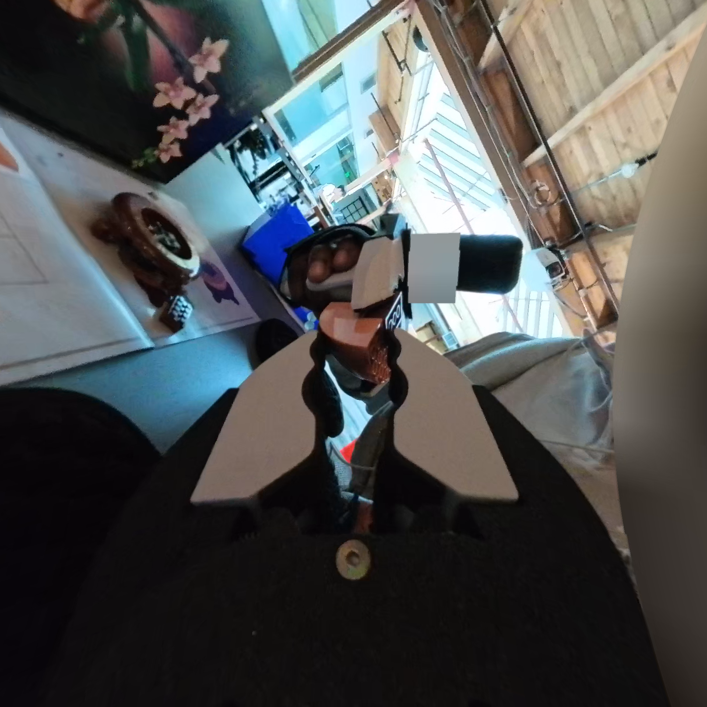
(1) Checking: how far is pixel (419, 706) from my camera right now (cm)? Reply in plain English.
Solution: Pixel (419, 706) is at a depth of 3.6 cm.
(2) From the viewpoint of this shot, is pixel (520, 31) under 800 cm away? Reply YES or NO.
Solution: YES.
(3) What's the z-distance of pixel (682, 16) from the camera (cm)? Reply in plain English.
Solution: The estimated depth of pixel (682, 16) from the camera is 197.8 cm.
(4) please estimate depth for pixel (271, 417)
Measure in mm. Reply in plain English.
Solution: In camera coordinates, pixel (271, 417) has a depth of 83 mm.
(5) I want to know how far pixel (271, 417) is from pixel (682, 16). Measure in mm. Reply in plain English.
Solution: Straight-line distance, pixel (271, 417) to pixel (682, 16): 3694 mm.
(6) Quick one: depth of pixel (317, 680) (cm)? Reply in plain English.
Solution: In this image, the depth of pixel (317, 680) is roughly 3.8 cm.
